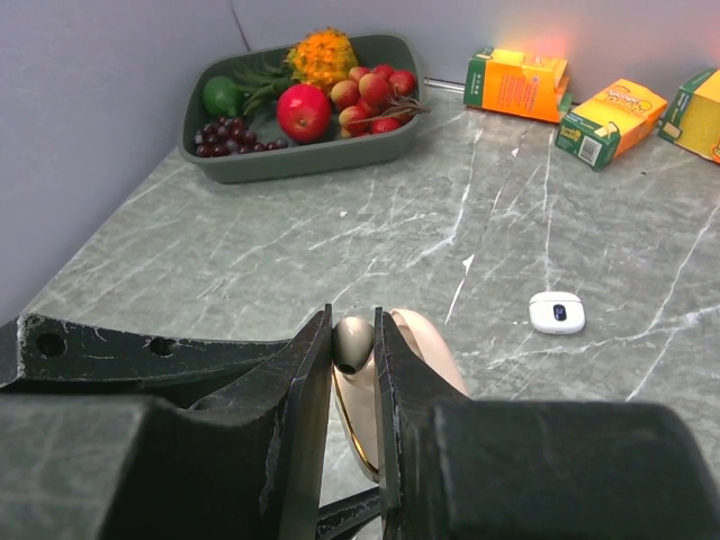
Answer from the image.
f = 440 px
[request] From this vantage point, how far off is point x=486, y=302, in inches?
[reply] 19.4
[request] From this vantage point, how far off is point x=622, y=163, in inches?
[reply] 22.6
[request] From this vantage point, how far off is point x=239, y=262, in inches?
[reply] 22.3
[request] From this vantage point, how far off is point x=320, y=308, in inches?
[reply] 20.3
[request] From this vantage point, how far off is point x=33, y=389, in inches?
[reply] 4.7
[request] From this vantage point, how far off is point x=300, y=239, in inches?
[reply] 22.7
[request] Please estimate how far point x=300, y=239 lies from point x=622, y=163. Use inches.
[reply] 17.0
